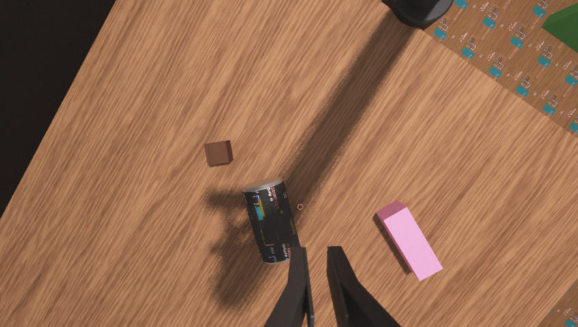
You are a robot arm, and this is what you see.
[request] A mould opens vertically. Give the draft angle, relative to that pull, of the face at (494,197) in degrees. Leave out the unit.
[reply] 90
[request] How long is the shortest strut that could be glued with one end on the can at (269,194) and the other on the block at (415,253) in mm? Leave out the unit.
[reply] 134
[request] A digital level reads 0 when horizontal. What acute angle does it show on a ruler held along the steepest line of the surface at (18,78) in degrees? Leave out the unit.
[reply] 90
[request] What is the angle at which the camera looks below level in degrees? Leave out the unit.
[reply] 83
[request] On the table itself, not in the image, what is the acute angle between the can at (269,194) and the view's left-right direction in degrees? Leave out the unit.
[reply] 76
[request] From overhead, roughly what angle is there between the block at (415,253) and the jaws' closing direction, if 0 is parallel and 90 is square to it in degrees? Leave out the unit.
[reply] 59
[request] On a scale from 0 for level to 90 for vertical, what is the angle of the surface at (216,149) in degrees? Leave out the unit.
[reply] 0
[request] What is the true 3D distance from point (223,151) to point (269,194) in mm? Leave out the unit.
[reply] 100
